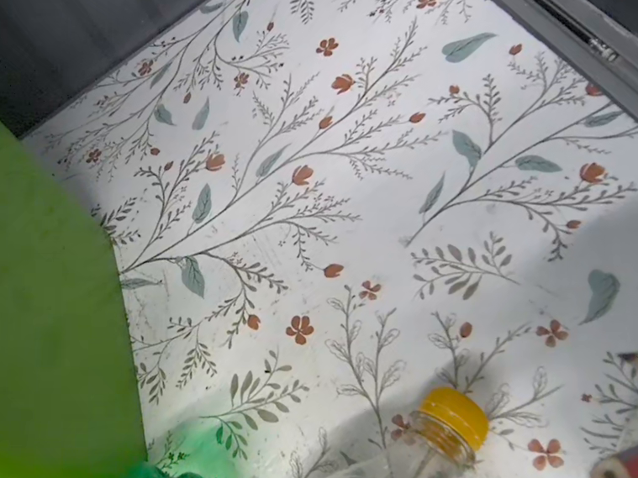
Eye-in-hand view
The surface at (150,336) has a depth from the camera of 36.5 centimetres.
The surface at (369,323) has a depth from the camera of 32.6 centimetres.
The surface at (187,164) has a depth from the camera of 43.0 centimetres.
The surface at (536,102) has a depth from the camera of 36.3 centimetres.
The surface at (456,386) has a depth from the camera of 29.8 centimetres.
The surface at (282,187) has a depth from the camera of 39.1 centimetres.
